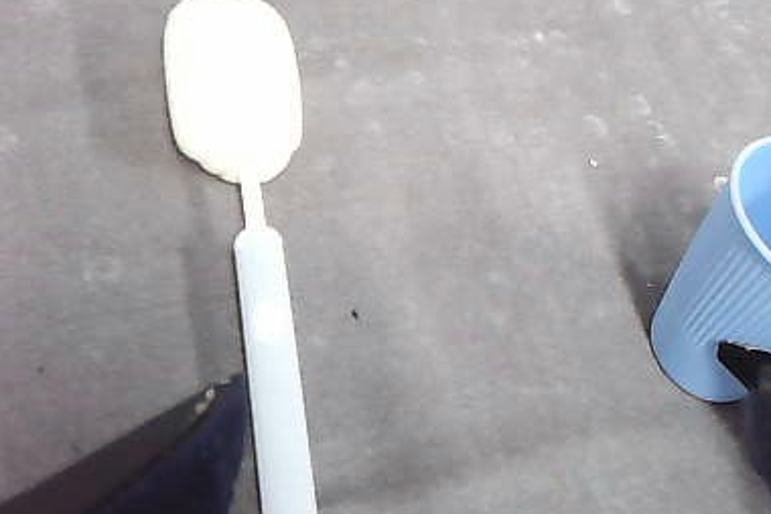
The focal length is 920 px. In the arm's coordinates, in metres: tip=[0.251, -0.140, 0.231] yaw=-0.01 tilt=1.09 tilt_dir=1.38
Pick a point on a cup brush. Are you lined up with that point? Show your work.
Cup brush: pixel (268, 338)
Spot straight below the gripper: below the image
Error right in the image ≈ -0.026 m
Error up in the image ≈ 0.125 m
Image right, in the arm's axes = (cos(yaw), sin(yaw)) = (cos(-0.01), sin(-0.01)) = (1.000, -0.010)
Image up, in the arm's axes = (-sin(yaw), cos(yaw)) = (0.010, 1.000)
Move = error right · image right + error up · image up = -0.026 · (1.000, -0.010) + 0.125 · (0.010, 1.000) = (-0.025, 0.125) m
New position = tip + move = (0.251, -0.140) + (-0.025, 0.125) = (0.226, -0.015) m
Distance to move = √((-0.025)² + 0.125²) = 0.127 m
Lined up (within 0.02 m)? 0.127 ≥ 0.02, so no
